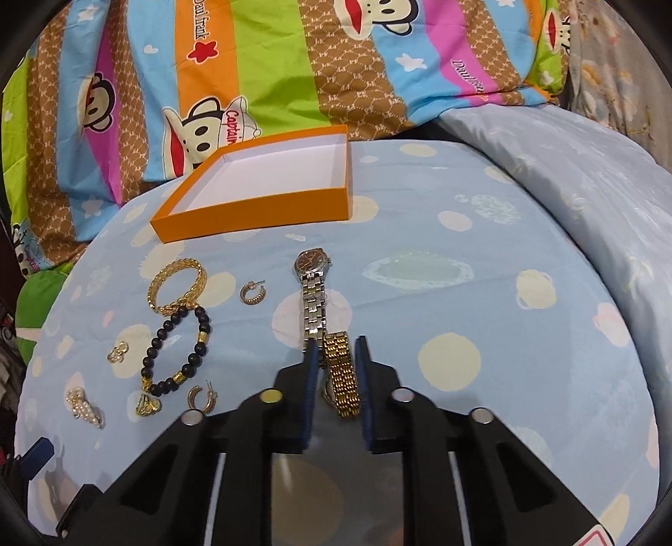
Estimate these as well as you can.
At what distance from the camera does the wristwatch at (x=313, y=290) appear? 164 millimeters.
how far away is the orange box at (x=261, y=198) from the camera in this shot 203 millimeters.
Does the point at (x=266, y=431) sit beyond the 200 millimeters mark from the camera? True or false? False.
Can you see whether the point at (x=220, y=133) or the point at (x=537, y=423) is farther from the camera? The point at (x=220, y=133).
Does the point at (x=428, y=218) fall at a range of less than 80 millimeters from the camera? True or false? False.
So how far away from us is the point at (x=422, y=258) in this picture? 177 millimeters.
